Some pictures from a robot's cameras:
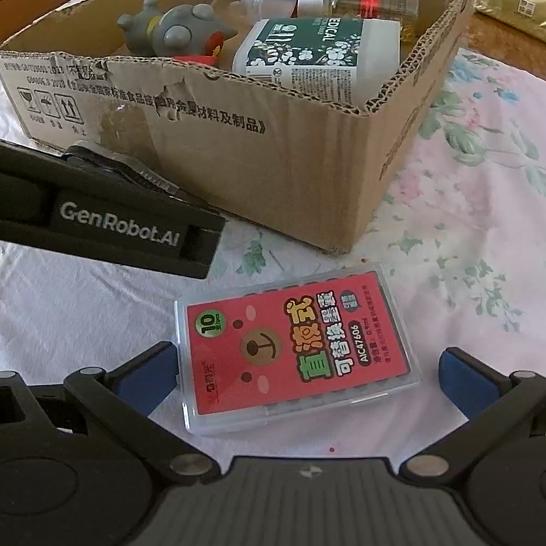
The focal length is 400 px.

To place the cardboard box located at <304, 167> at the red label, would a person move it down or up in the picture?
Down

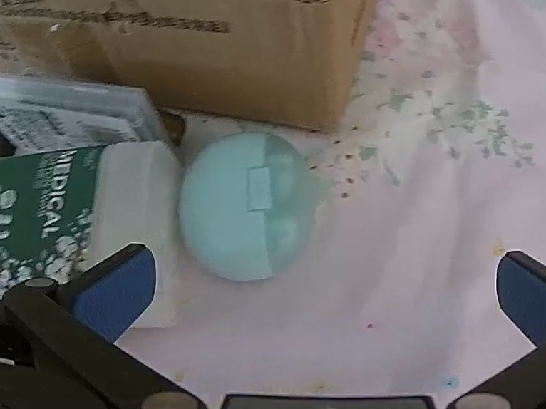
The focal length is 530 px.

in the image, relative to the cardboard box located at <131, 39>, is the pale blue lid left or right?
Right

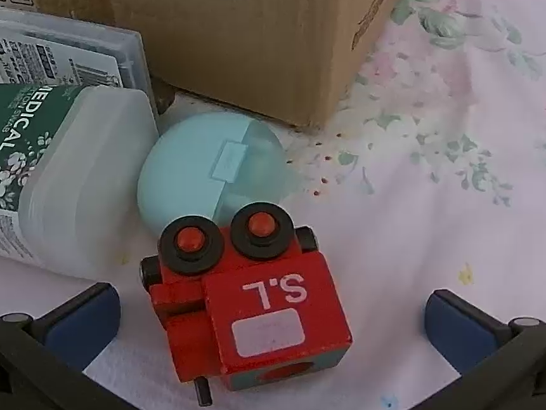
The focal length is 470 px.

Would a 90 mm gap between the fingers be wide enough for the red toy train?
Yes

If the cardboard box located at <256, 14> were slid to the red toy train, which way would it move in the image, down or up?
Down

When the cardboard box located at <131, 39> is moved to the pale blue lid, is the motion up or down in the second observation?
Down

